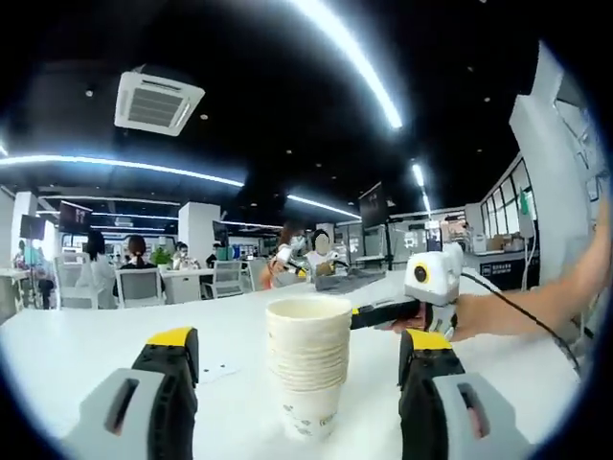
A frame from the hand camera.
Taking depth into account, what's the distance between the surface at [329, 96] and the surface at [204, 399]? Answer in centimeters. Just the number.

262.4

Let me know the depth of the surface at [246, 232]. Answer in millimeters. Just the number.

6230

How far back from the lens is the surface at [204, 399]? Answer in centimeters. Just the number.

18.6

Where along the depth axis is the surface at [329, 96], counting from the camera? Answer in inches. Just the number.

75.6

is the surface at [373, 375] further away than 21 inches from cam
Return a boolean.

False

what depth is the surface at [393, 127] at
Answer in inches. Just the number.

97.9

